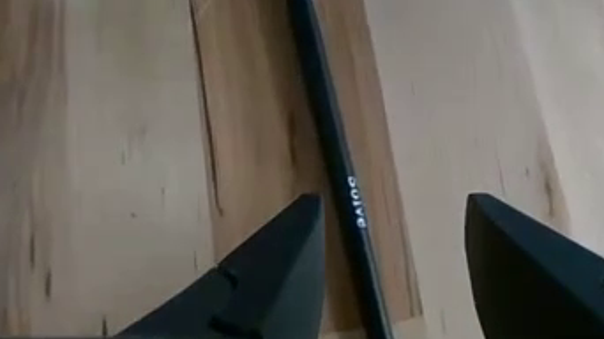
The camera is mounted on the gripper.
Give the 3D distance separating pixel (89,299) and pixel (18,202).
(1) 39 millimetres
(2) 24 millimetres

2

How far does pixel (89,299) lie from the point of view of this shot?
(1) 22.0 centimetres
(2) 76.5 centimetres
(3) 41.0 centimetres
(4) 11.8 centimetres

4

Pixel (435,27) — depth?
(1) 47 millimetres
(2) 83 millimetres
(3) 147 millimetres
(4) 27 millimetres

3

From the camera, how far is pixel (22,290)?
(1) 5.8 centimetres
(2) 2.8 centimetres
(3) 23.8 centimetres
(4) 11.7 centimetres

4

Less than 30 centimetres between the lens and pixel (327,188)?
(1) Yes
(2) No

1

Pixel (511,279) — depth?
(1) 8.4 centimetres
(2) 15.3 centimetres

1

